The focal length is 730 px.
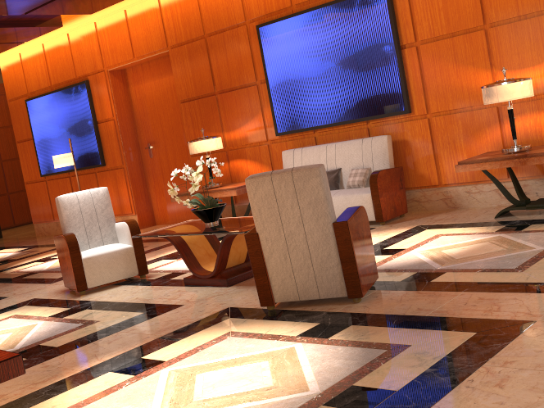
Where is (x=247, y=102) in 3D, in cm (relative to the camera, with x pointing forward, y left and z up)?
(975, 33, 136)

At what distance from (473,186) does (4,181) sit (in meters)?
12.8

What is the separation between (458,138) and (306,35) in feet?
7.51

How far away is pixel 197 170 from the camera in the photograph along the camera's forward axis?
6398 millimetres

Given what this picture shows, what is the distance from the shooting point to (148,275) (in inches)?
290

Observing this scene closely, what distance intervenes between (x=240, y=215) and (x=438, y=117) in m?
3.45

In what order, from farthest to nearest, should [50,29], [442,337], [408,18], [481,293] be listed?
[50,29] → [408,18] → [481,293] → [442,337]

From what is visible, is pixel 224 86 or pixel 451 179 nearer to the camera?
pixel 451 179

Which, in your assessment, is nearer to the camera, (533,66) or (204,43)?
(533,66)

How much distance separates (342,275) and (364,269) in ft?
0.67

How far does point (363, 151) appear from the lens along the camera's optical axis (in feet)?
27.4

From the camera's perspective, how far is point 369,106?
8.46m

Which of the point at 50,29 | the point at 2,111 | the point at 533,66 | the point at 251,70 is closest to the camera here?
the point at 533,66

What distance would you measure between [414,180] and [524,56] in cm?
183

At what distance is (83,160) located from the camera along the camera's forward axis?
40.7 feet

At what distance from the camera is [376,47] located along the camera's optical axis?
8.25 meters

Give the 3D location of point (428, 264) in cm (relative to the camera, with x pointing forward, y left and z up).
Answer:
(563, -120, -46)

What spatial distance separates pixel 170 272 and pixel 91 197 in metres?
1.13

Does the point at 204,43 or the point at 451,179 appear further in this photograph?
the point at 204,43

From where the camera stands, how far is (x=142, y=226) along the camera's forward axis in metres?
11.9

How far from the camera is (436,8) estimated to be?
7.75 metres

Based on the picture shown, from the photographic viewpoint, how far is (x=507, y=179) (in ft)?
25.1

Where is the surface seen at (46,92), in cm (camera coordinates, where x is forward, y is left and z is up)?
(1283, 404, 198)
